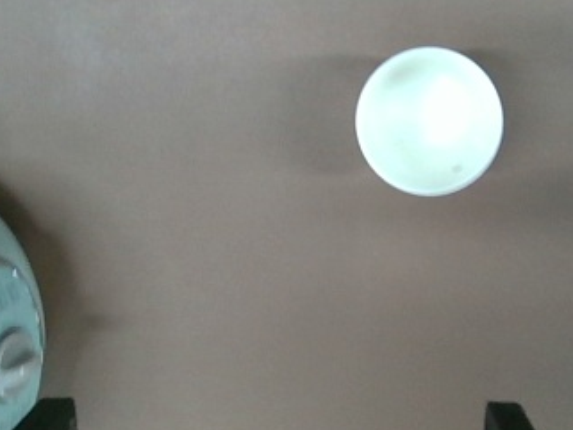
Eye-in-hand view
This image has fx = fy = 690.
Where along the depth axis is the white cup located at (431, 116), counting from the camera, in mm?
Answer:
384
How broad is the white cup located at (431, 116), in mm?
Answer:
77
